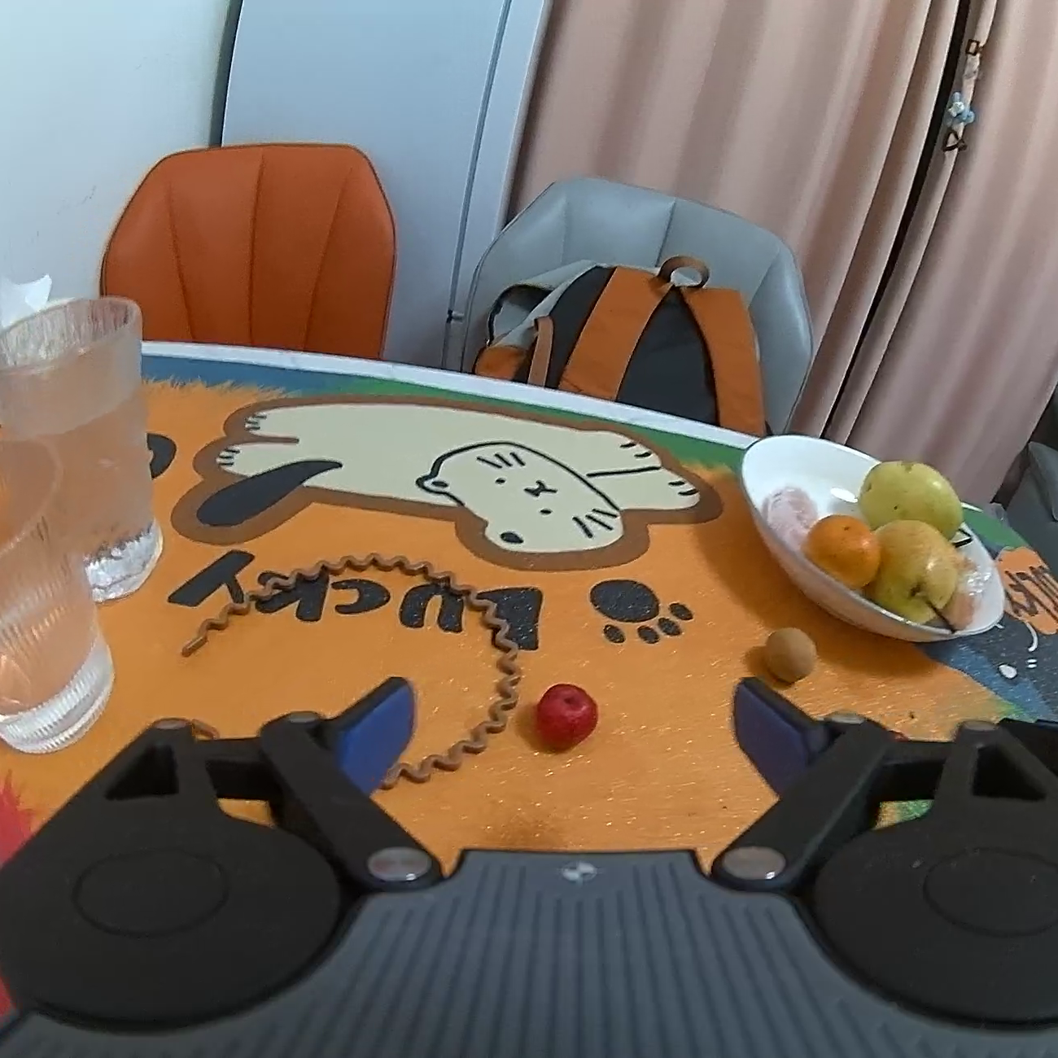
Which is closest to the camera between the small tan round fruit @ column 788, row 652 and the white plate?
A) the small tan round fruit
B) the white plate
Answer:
A)
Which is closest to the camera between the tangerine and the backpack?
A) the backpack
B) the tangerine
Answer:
B)
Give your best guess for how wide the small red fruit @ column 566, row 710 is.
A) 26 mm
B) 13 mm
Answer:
A)
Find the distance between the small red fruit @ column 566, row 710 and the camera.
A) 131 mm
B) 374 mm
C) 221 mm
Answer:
C)
